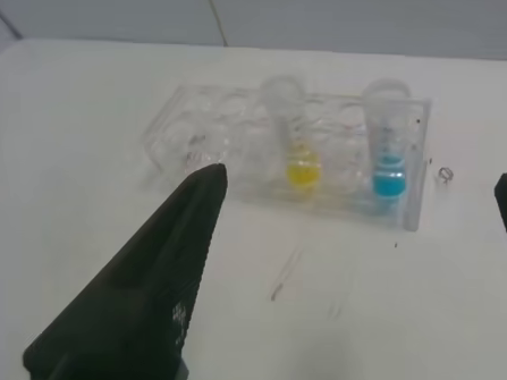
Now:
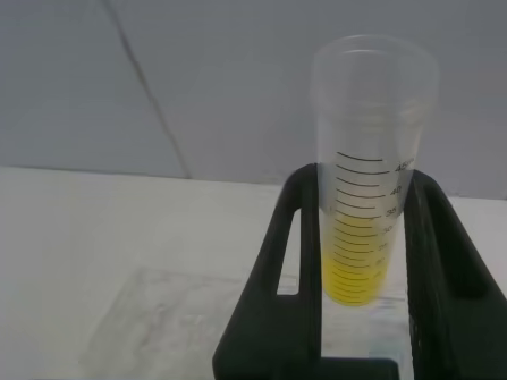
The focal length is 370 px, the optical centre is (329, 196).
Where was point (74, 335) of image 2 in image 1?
[131, 155]
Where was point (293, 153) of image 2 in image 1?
[323, 15]
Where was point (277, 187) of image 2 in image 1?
[307, 54]
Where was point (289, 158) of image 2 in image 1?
[320, 20]
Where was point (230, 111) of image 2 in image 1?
out of view
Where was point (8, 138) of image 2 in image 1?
[66, 6]
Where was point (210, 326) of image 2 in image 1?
[244, 151]
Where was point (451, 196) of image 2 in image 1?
[471, 63]
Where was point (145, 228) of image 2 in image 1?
[188, 84]
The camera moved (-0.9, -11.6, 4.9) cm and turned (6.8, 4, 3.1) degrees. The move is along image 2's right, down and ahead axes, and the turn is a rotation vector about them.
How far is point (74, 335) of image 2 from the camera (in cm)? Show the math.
Same point in image 1: (131, 155)
Lens distortion: small
With the camera's turn undone = (131, 155) rotated by (-6.8, -4, -3.1) degrees = (97, 210)
Disparity in y = 210 - 335 = -125 px
Pixels from centre = 210 - 196 = 14 px
Depth = (focal length · move down - pixels from centre · move ahead) / disparity = (370 · (-11.6) - 14 · 4.9) / (-125) = (-4292 - 68.6) / (-125) = -4360.6 / (-125) = 34.9 cm
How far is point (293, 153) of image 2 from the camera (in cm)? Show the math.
Same point in image 1: (323, 15)
Lens distortion: small
With the camera's turn undone = (323, 15) rotated by (-6.8, -4, -3.1) degrees = (290, 67)
Disparity in y = 67 - 153 = -86 px
Pixels from centre = 67 - 196 = -129 px
Depth = (focal length · move down - pixels from centre · move ahead) / disparity = (370 · (-11.6) - (-129) · 4.9) / (-86) = (-4292 - (-632.1)) / (-86) = -3659.9 / (-86) = 42.6 cm
